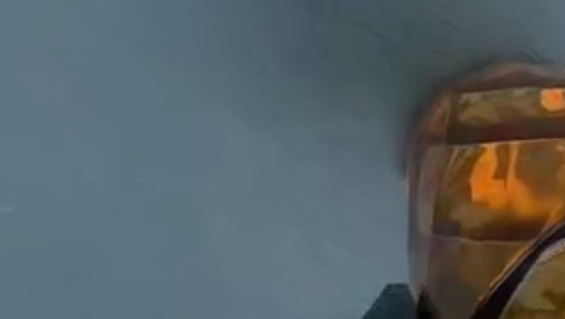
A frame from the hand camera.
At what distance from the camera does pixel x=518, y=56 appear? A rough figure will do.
17 centimetres
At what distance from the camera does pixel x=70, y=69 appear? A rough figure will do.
18 centimetres
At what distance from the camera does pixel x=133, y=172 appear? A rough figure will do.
19 centimetres
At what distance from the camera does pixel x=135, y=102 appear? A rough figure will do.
18 centimetres
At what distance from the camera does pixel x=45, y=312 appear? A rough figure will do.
21 centimetres
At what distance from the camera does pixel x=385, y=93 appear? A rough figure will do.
18 centimetres
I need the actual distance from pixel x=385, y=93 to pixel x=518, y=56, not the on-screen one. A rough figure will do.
4 centimetres
